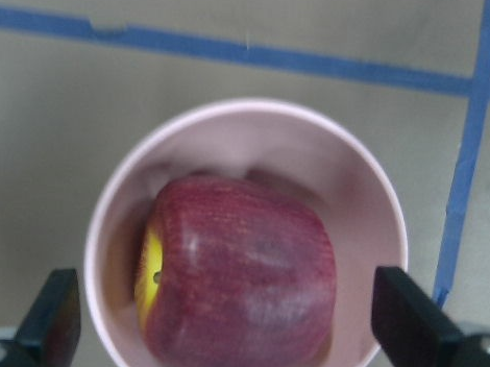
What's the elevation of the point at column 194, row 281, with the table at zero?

about 6.5 cm

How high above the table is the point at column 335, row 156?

about 2.1 cm

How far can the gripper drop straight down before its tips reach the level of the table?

about 7.1 cm

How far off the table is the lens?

about 22.3 cm

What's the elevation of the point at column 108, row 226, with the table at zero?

about 3.8 cm

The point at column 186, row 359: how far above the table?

about 6.1 cm

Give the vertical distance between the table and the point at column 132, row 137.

about 0.0 cm

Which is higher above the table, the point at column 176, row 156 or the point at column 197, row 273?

the point at column 197, row 273

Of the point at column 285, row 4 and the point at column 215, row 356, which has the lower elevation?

the point at column 285, row 4

